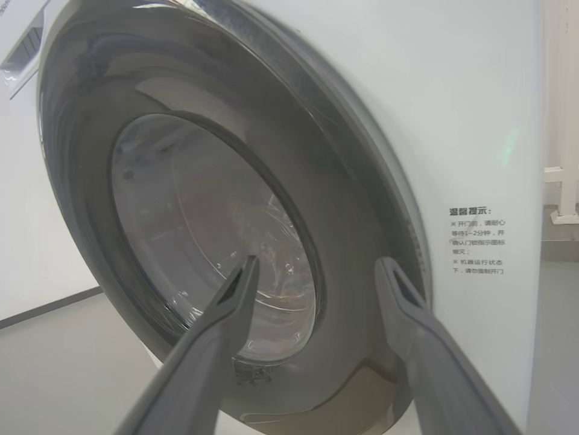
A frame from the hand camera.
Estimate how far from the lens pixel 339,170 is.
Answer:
It's roughly 18.2 centimeters from the lens.
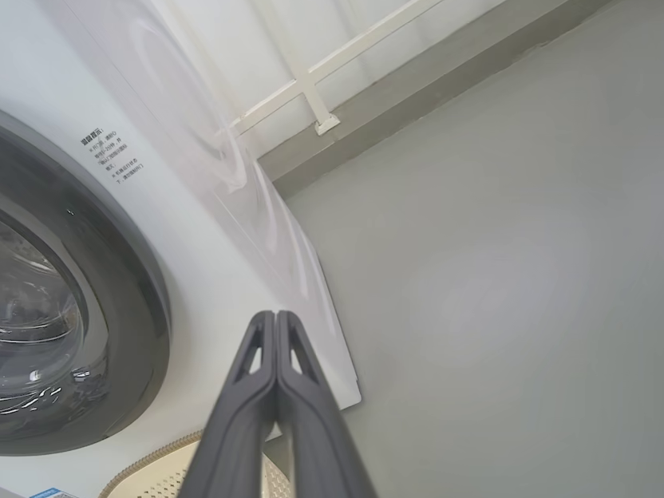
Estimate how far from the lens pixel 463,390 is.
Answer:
It's roughly 55.3 centimeters from the lens.
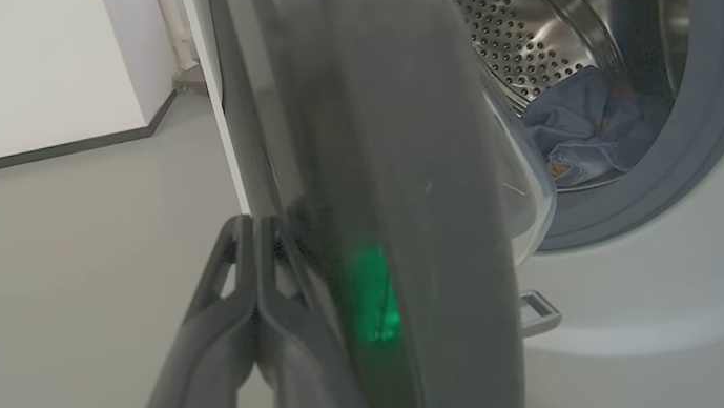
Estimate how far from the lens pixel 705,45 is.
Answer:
It's roughly 30.1 centimeters from the lens.
